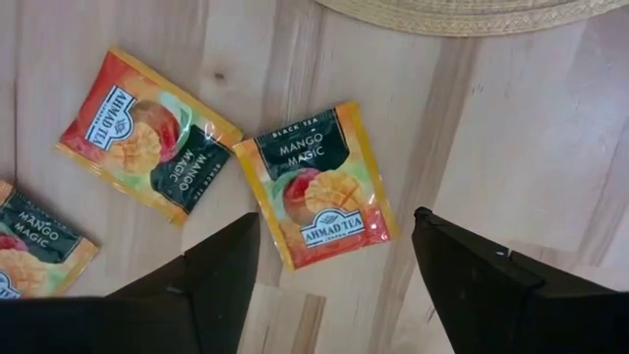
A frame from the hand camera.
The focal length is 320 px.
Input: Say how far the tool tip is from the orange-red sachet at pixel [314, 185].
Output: 5.9 cm
